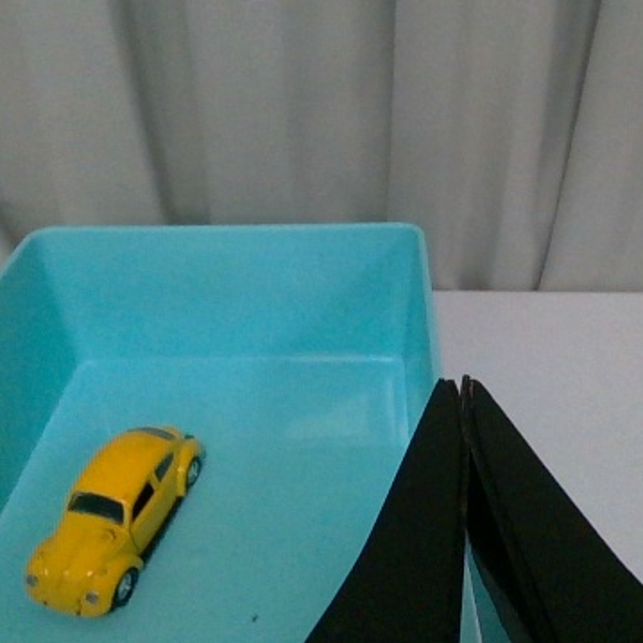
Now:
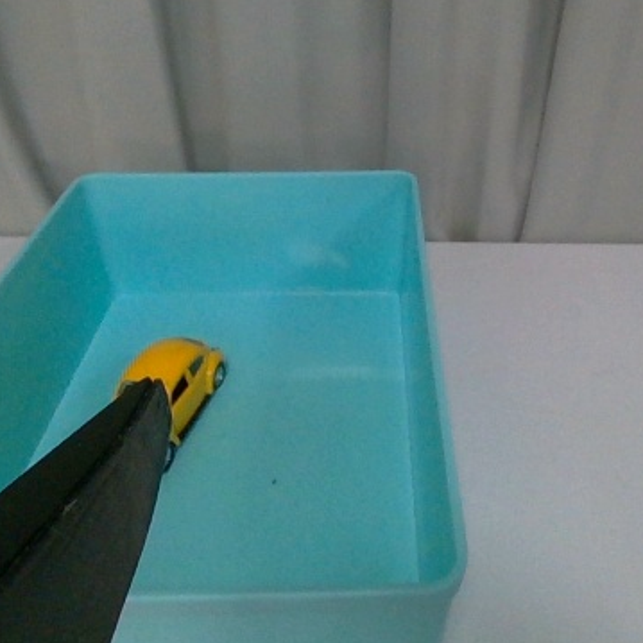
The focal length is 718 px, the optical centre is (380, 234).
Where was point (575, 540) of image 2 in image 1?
hidden
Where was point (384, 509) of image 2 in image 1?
hidden
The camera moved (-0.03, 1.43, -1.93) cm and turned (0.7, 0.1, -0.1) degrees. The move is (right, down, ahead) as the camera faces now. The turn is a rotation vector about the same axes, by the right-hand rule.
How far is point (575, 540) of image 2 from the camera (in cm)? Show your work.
In image 1: hidden, so can't triangulate
Depth by eye ~ 37.3 cm
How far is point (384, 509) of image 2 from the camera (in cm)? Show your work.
In image 1: hidden, so can't triangulate
Depth by eye ~ 38.0 cm
